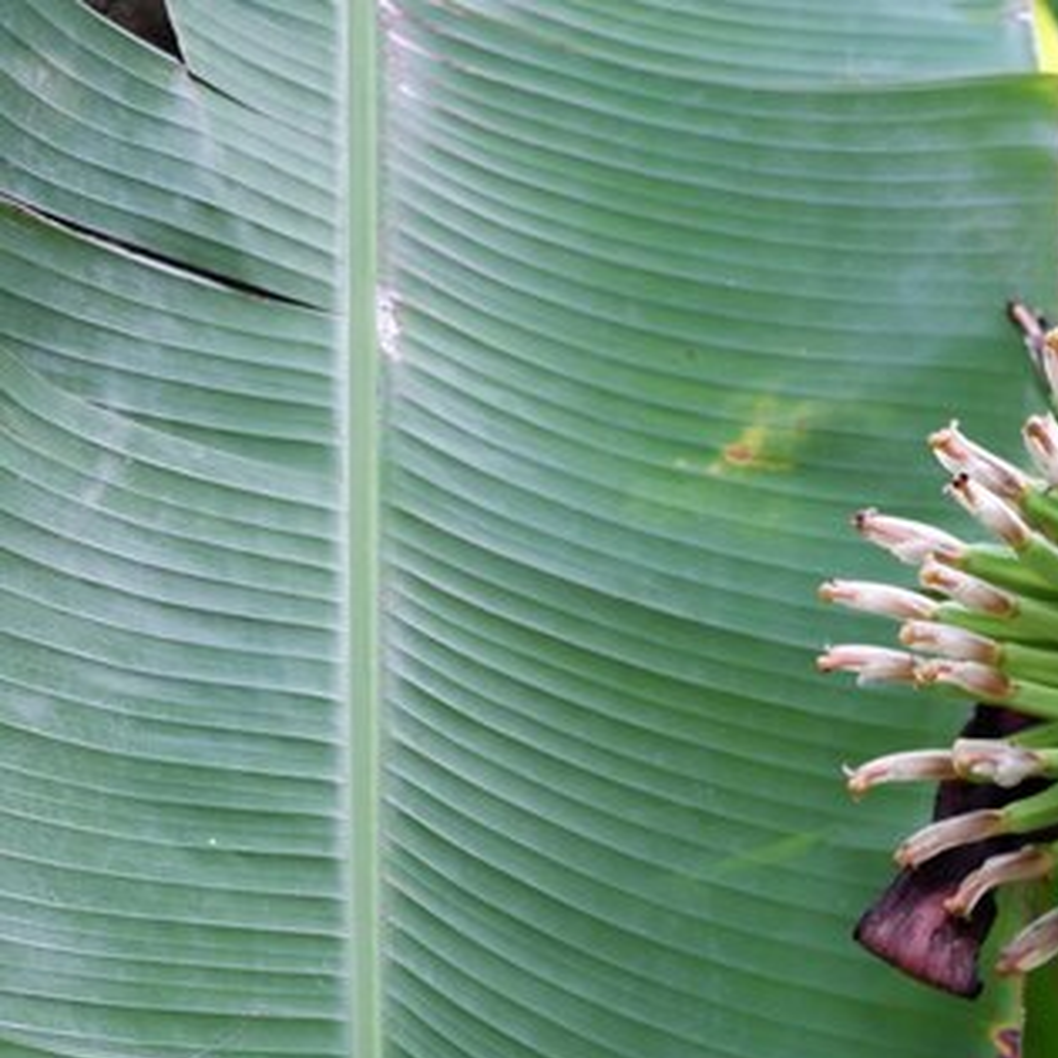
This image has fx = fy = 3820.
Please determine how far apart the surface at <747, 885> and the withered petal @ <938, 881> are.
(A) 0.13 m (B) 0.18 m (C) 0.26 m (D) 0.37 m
(A)
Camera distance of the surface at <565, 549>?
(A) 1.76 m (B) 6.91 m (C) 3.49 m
(A)
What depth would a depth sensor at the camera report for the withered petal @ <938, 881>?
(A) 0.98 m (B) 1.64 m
(B)
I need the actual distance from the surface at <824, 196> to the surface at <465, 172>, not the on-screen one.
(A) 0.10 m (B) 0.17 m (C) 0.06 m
(B)
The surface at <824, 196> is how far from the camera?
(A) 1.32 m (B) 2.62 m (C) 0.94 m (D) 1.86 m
(D)
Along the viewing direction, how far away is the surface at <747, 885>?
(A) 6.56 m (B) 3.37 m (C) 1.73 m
(C)
